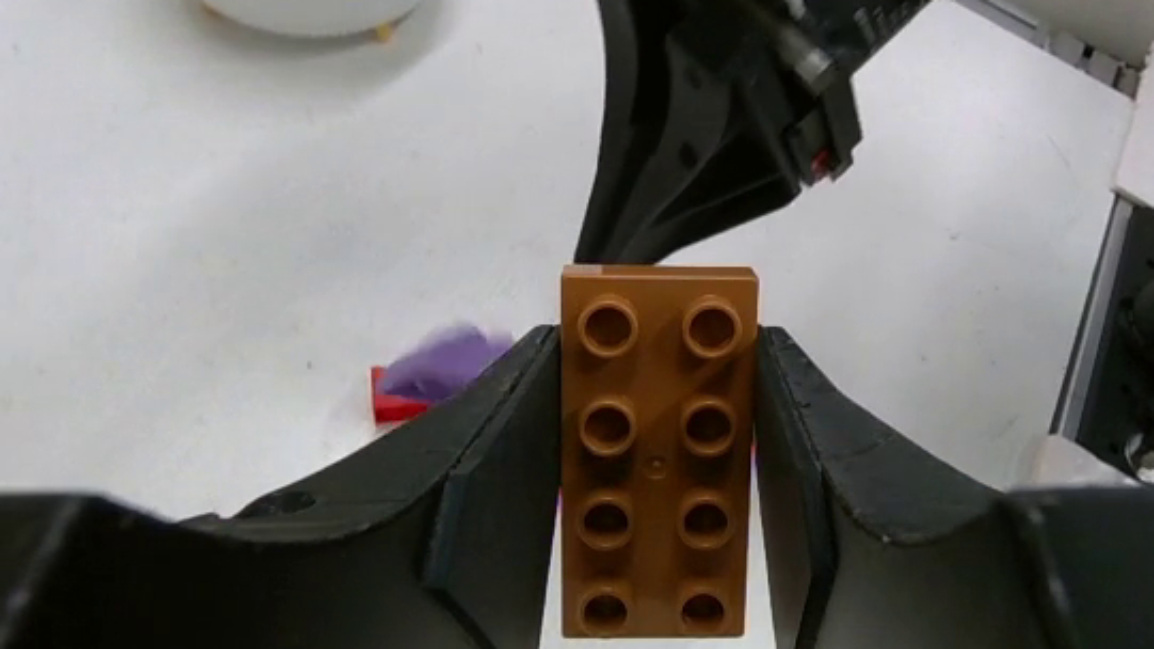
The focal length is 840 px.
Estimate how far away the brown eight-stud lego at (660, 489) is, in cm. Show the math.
Physical size ≈ 6.2 cm
Edges: (660, 270), (660, 637)
Apparent size = 637 - 270 = 367 px
Distance = focal length · physical size / apparent size = 840 · 6.2 / 367 = 14.2 cm
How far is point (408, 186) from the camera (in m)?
0.414
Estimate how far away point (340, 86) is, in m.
0.439
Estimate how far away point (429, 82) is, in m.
0.456
